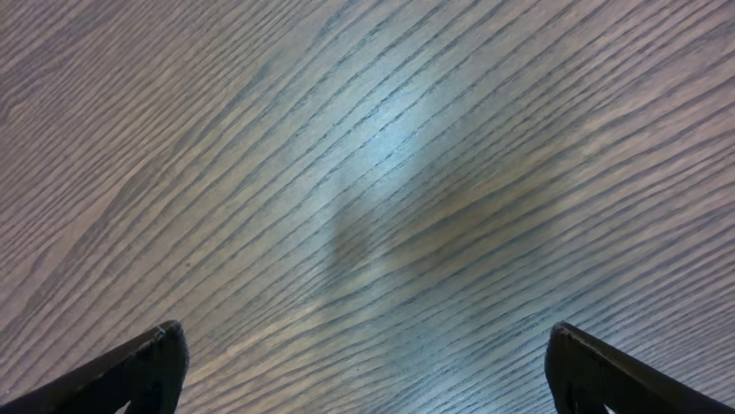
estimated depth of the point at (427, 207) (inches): 7.7
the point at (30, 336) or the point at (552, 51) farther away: point at (30, 336)
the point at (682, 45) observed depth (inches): 6.6
